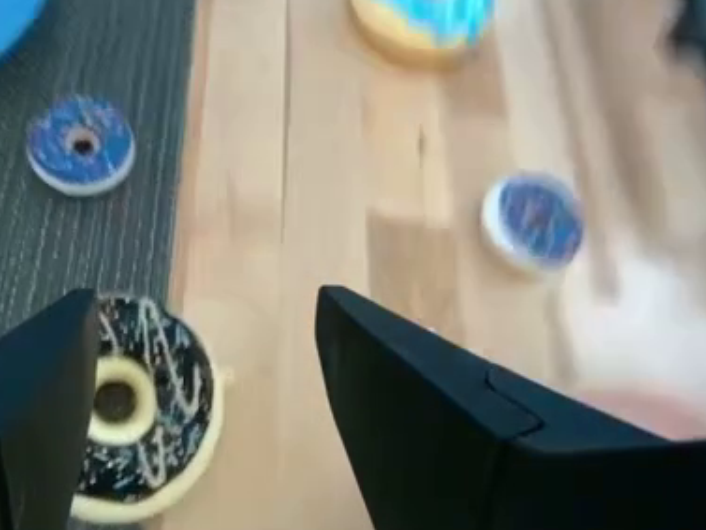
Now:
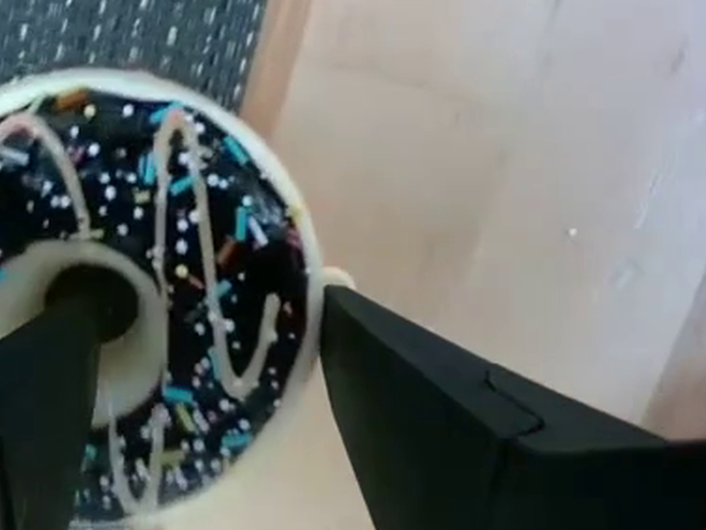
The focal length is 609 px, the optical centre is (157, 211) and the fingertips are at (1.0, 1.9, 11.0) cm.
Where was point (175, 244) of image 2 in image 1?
[153, 349]
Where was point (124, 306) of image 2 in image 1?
[128, 402]
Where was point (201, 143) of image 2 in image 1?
[157, 311]
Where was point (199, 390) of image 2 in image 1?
[174, 415]
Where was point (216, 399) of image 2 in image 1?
[181, 418]
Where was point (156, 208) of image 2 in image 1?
[144, 335]
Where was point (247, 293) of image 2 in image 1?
[185, 365]
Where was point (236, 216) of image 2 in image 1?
[175, 334]
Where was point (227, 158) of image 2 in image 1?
[166, 315]
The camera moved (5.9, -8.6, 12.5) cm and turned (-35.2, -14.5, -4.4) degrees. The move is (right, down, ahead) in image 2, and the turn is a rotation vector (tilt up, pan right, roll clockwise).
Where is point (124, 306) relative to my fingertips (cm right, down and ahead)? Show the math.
Same point in image 1: (128, 402)
Lens distortion: small
Corrected for the turn = (128, 402) rotated by (35.2, 14.5, 4.4) degrees = (289, 17)
Parallax in y = 17 − 306 = -289 px
Pixels from centre = 17 − 211 = -194 px
Depth = (focal length × move down − pixels from centre × move ahead) ÷ parallax = (609 × (-8.6) − (-194) × 12.5) ÷ (-289) = (-5237.4 − (-2425)) ÷ (-289) = -2812.4 ÷ (-289) = 9.7 cm
Right of the camera = (x − centre x) × depth ÷ focal length = (124 − 157) × 9.7 ÷ 609 = -0.5 cm
Down from the camera = (y − centre y) × depth ÷ focal length = (306 − 211) × 9.7 ÷ 609 = 1.5 cm
From the fingertips = (right, down, depth) − fingertips = (-0.5, 1.5, 9.7) − (1.0, 1.9, 11.0) = (-1.5, -0.4, -1.3) cm
Between the fingers? yes
